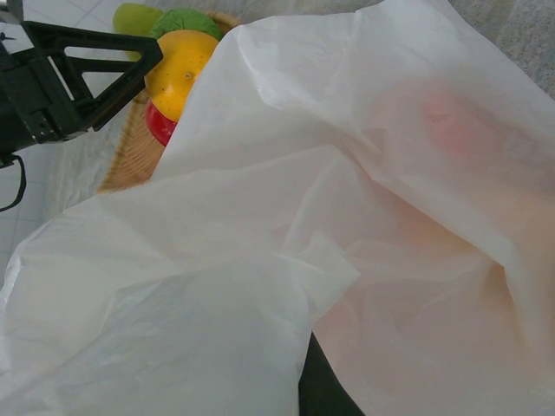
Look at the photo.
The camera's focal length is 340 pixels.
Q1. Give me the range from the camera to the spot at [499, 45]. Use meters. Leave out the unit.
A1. 0.202

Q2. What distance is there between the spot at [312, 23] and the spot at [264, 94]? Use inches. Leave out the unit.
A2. 2.0

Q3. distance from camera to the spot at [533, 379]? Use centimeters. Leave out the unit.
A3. 16.4

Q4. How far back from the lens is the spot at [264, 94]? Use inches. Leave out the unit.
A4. 8.5

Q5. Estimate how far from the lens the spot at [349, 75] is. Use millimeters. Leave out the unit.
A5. 213

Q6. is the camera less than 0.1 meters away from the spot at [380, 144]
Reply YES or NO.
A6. NO

